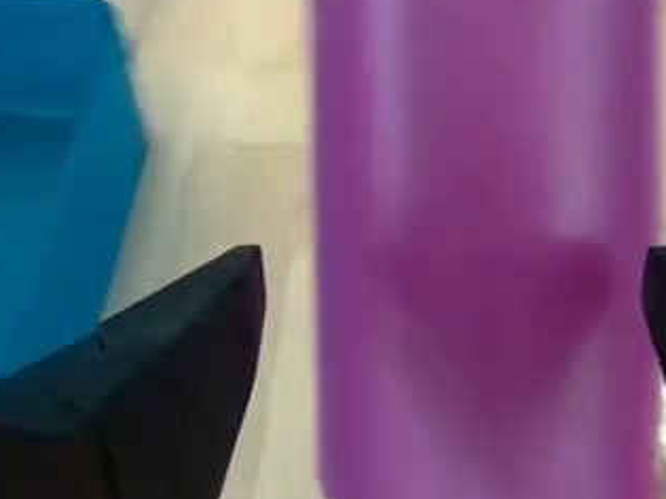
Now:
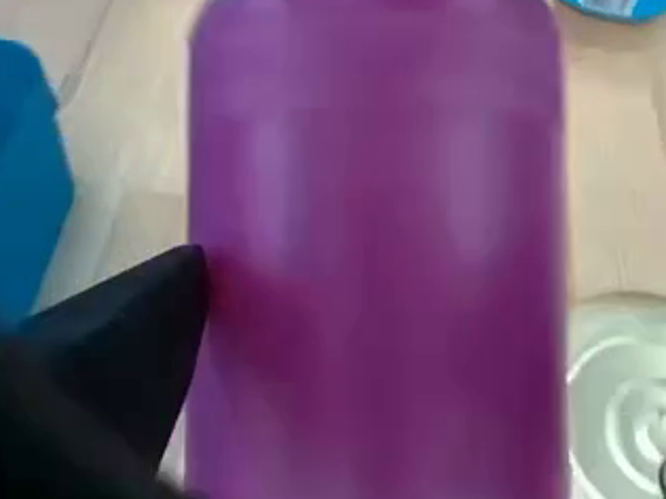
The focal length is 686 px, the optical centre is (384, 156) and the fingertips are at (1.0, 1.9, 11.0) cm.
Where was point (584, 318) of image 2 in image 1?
out of view
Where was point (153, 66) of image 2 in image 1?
[212, 19]
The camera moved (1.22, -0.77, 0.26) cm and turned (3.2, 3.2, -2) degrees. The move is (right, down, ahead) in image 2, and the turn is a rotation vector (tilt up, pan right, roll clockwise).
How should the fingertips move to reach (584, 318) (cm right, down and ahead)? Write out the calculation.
Match in image 1: out of view, so can't triangulate
Depth ~ 22.2 cm
Right of the camera = (x - centre x) * depth / focal length = (584 - 384) * 22.2 / 686 = 6.5 cm
Down from the camera = (y - centre y) * depth / focal length = (318 - 156) * 22.2 / 686 = 5.2 cm
Offset = (right, down, depth) - fingertips = (6.5, 5.2, 22.2) - (1.0, 1.9, 11.0) = (5.5, 3.3, 11.2) cm
Would closing now pinch that exact spot? no
